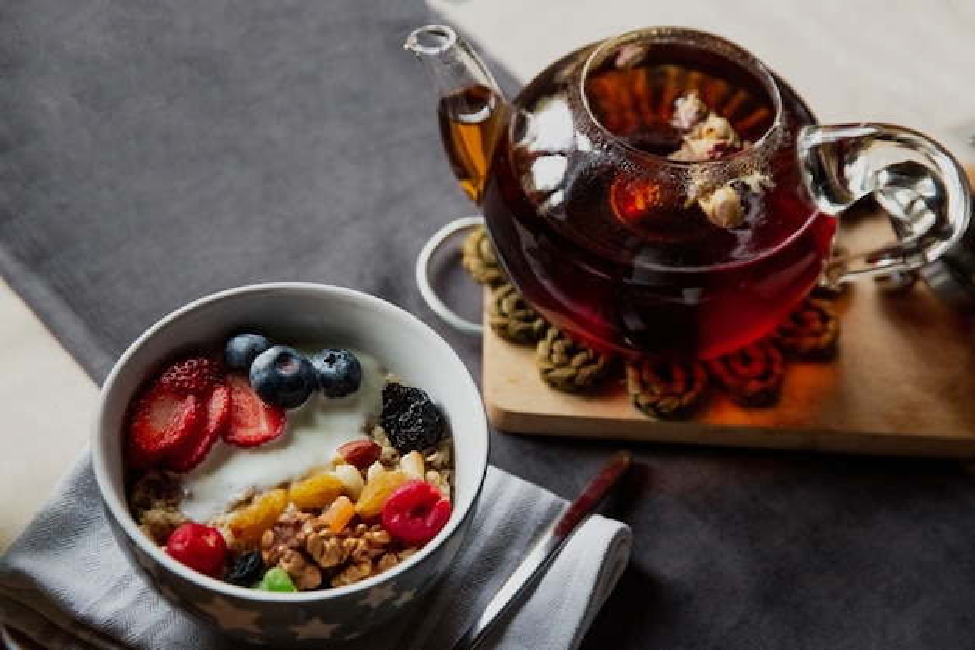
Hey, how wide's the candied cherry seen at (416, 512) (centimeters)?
2.2

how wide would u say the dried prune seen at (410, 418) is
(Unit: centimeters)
2.0

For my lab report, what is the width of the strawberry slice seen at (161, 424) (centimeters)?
3.1

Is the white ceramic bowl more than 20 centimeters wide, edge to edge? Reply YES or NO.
NO

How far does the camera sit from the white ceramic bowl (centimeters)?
66.3

